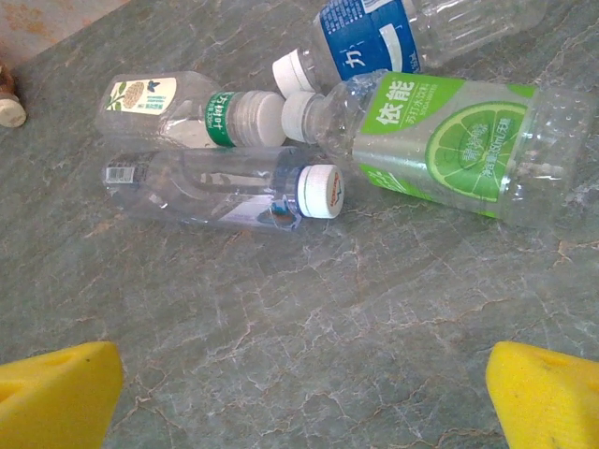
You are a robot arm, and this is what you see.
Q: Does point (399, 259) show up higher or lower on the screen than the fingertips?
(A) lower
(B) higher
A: (B) higher
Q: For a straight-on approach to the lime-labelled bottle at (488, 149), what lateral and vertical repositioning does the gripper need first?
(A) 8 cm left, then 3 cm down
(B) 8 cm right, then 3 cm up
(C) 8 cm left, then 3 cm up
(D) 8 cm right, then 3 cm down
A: (B) 8 cm right, then 3 cm up
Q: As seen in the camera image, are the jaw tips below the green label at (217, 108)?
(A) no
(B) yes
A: (B) yes
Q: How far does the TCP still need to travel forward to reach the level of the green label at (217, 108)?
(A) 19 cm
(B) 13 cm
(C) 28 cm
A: (A) 19 cm
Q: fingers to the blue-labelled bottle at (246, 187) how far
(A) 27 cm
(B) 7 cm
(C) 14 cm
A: (C) 14 cm
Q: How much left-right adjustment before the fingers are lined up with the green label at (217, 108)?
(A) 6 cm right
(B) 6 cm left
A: (B) 6 cm left
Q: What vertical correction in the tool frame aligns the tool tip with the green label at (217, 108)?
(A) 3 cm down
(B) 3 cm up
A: (B) 3 cm up
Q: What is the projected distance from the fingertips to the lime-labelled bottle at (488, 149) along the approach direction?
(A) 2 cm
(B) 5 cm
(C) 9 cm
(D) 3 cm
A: (C) 9 cm
